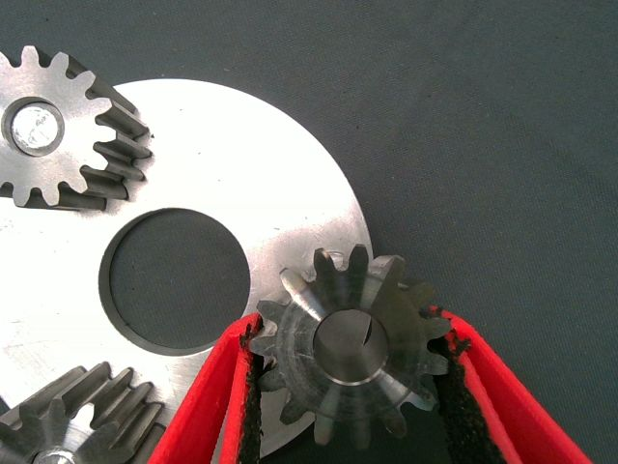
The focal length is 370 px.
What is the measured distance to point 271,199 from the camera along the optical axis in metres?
0.13

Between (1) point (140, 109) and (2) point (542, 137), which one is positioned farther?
(2) point (542, 137)

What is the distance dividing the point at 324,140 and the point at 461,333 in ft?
0.28

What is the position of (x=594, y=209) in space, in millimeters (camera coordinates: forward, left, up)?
(147, -112, 7)

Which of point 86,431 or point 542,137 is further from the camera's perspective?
point 542,137

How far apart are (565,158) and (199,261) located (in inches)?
5.78

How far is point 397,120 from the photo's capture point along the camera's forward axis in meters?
0.14

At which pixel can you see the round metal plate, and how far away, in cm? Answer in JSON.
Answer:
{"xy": [242, 174], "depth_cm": 12.7}

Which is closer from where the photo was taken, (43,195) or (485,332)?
(43,195)

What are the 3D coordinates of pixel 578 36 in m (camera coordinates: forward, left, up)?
(0.146, -0.105, 0.076)

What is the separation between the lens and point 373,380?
2.91 inches

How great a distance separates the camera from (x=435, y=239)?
0.14 meters

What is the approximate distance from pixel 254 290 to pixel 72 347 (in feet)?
0.21

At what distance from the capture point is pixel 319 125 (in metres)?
0.14

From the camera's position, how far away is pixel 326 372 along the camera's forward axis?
0.07m

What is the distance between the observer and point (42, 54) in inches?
3.90

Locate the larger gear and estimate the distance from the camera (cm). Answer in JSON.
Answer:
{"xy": [351, 353], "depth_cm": 7.8}

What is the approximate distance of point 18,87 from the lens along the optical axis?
0.317ft

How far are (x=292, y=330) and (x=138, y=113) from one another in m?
0.09
